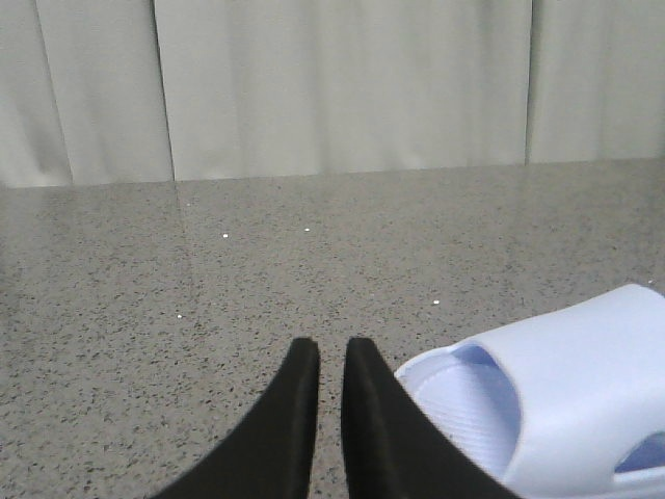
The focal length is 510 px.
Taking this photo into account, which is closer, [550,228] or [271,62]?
[550,228]

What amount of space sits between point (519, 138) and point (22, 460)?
59.4 centimetres

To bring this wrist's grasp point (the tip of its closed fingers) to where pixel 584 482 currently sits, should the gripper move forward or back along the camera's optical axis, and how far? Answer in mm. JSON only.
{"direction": "forward", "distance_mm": 55}

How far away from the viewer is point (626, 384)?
0.181 metres

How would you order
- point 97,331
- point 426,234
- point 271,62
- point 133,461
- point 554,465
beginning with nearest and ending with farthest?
point 554,465 → point 133,461 → point 97,331 → point 426,234 → point 271,62

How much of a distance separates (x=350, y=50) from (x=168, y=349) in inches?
16.82

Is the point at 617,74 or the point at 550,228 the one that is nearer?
the point at 550,228

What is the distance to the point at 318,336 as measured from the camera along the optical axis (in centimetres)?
30.1

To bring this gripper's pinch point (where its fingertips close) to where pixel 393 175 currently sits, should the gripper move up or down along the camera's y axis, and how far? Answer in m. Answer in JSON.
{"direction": "up", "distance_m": 0.098}

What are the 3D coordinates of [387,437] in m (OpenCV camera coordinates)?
(0.008, 0.031, 0.076)

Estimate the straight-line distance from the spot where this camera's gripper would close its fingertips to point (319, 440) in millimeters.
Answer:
125

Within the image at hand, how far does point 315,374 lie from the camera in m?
0.095

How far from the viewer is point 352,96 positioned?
618 mm

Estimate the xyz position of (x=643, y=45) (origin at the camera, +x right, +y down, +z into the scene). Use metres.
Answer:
(0.373, -0.221, 0.622)

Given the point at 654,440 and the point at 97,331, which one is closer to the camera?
the point at 654,440

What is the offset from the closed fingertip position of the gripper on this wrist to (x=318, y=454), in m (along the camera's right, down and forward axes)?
(-0.006, 0.063, 0.102)

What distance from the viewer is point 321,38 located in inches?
23.15

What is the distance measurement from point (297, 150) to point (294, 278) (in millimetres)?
285

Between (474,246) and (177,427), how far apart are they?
10.50 inches

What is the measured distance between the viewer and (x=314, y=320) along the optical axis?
1.041 feet

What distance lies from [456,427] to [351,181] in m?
0.418

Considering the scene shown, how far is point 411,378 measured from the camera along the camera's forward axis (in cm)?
22.9

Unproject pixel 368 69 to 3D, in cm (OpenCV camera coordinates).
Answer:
(4.1, -18.9, 60.7)

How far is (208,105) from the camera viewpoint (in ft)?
1.937

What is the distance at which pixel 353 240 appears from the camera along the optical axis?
433 mm

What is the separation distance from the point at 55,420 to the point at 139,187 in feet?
1.298

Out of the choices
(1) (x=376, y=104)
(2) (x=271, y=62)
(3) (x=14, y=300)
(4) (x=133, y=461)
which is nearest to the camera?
(4) (x=133, y=461)
